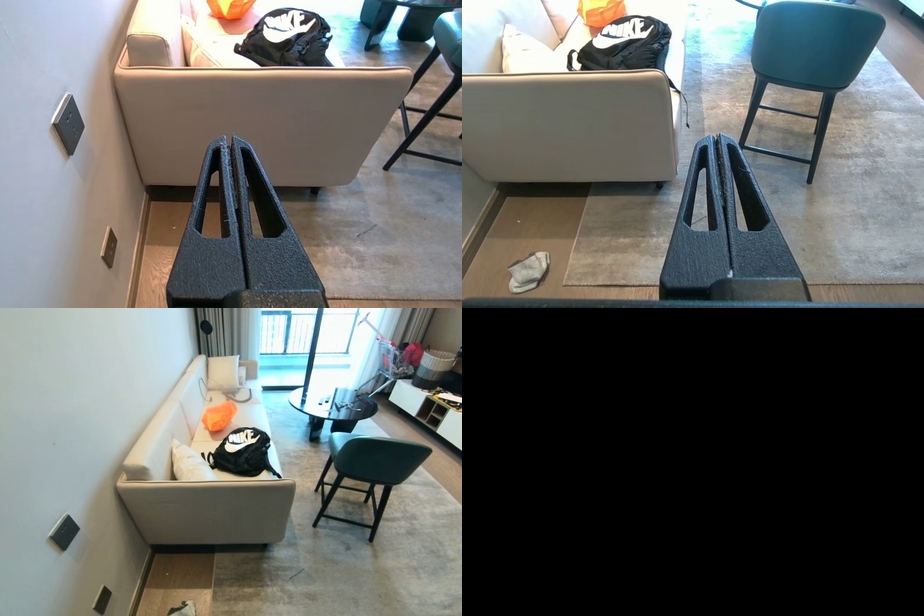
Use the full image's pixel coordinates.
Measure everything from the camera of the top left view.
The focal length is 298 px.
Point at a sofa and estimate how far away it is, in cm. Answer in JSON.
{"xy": [262, 126], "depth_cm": 93.7}
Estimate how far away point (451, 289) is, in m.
1.064
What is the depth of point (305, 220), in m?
1.246
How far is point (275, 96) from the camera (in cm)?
85.0
